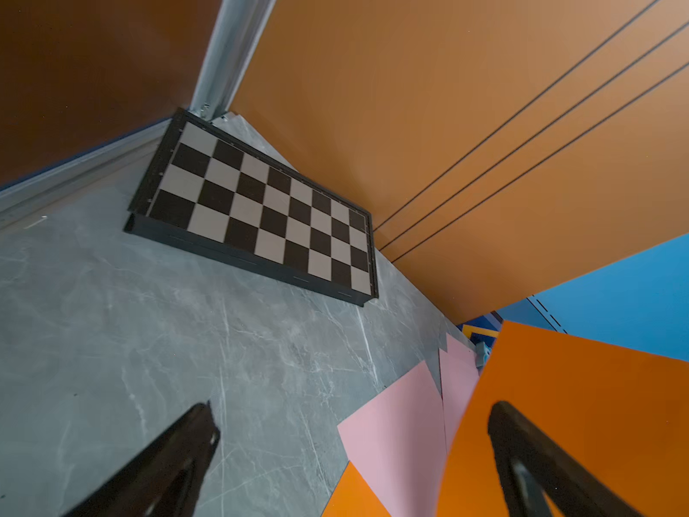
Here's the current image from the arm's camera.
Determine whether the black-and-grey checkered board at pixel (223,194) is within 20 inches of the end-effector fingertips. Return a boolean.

True

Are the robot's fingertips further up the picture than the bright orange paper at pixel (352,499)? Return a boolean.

True

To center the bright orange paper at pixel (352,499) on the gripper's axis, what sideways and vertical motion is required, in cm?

0.1 left, 27.8 down

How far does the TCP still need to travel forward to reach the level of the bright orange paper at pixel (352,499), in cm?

10.6

